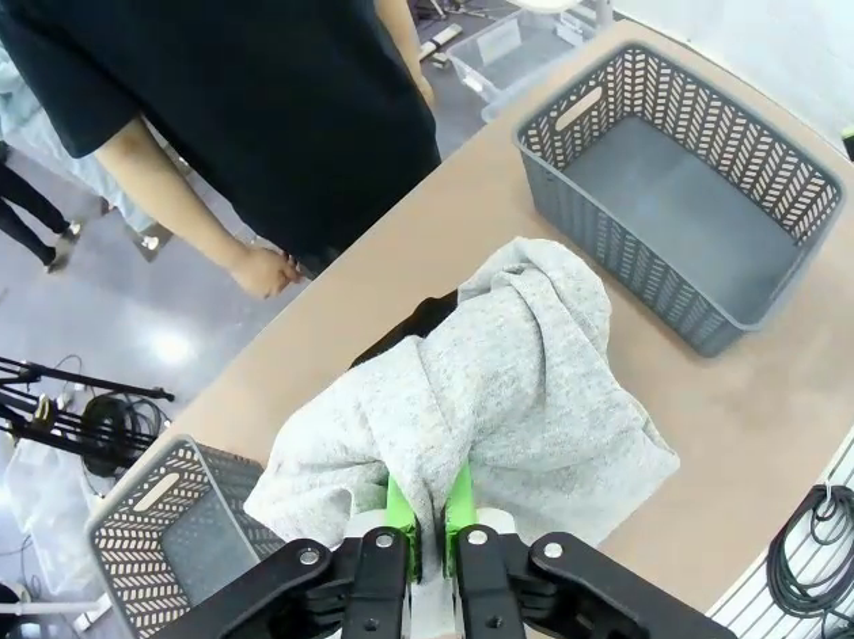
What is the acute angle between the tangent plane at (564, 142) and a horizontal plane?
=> Roughly 86 degrees.
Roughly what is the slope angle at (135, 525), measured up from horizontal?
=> Roughly 87 degrees.
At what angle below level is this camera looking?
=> Roughly 65 degrees.
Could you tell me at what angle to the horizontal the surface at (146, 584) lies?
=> Roughly 88 degrees.
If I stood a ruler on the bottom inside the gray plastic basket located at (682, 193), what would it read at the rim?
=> Roughly 4.7 in.
